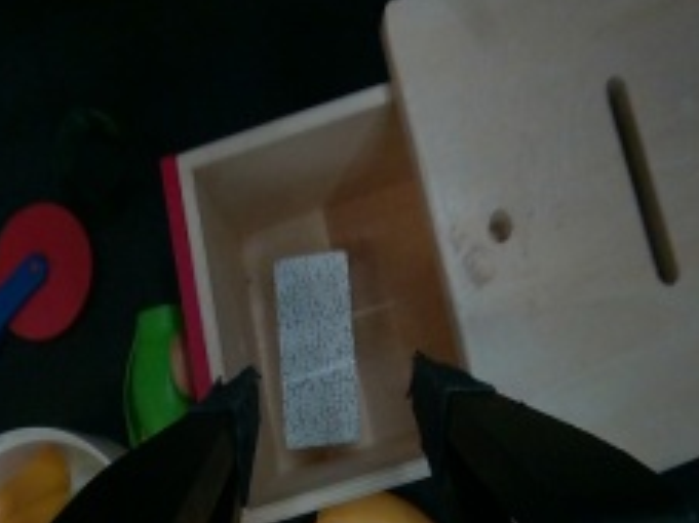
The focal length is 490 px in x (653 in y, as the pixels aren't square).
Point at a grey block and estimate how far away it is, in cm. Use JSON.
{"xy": [315, 346], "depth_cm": 24.2}
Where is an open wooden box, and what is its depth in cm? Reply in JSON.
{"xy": [398, 269], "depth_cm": 27.9}
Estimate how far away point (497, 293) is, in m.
0.168
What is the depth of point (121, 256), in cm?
28.4
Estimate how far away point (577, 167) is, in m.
0.172
